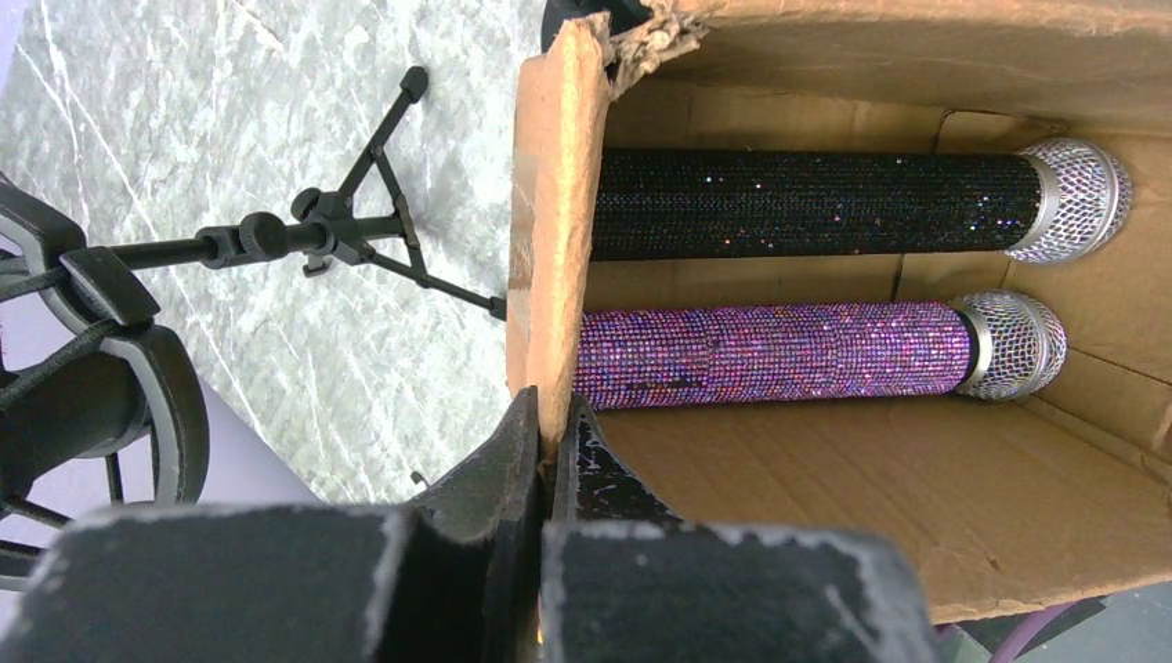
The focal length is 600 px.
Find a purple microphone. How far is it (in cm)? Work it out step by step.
Pixel: (979, 346)
Endpoints: (818, 306), (821, 398)
Apparent span = √((821 − 818)² + (398 − 306)²) = 92 px
Physical span ≈ 3.7 cm
Distance from the camera = focal length × physical span / apparent span = 600 × 3.7 / 92 = 24.1 cm
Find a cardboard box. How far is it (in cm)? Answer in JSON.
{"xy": [1010, 489], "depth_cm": 21.5}
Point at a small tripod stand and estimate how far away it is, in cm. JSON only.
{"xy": [331, 234], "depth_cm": 32.2}
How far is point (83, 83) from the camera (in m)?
0.48
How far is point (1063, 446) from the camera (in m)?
0.24
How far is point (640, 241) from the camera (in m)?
0.20
